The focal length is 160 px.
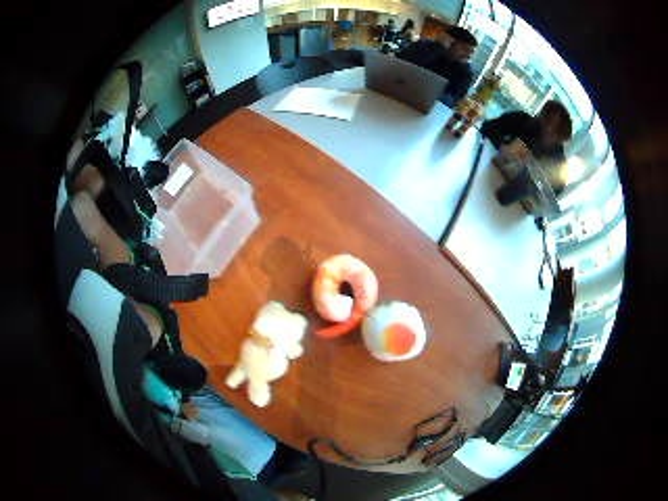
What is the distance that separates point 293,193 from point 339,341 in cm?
32.8

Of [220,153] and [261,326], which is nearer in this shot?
[261,326]

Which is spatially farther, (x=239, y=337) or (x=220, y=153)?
(x=220, y=153)

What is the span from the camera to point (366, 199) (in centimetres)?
35.5

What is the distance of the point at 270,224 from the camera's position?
32.0 centimetres

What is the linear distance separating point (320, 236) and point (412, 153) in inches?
14.95

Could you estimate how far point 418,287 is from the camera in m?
0.311

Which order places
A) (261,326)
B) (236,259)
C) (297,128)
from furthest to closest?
(297,128) → (236,259) → (261,326)

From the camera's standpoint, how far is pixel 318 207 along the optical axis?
33.9 cm

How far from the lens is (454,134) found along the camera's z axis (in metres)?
0.478

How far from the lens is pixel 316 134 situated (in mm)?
401

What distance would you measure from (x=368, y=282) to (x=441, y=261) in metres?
0.208

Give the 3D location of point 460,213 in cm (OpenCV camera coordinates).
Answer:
(31.7, -7.2, 34.4)

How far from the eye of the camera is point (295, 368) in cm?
24.8

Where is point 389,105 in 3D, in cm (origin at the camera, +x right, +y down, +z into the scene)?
(19.9, -54.0, 48.0)

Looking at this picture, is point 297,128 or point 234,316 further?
point 297,128

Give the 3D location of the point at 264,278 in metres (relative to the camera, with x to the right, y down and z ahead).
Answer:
(-0.149, 0.074, 0.290)

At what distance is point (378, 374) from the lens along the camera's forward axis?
0.840 ft

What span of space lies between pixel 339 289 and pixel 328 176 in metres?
0.260

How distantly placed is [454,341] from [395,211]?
1.143 feet

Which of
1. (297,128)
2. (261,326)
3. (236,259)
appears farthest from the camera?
(297,128)

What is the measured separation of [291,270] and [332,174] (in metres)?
0.244

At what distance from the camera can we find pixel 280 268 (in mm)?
298
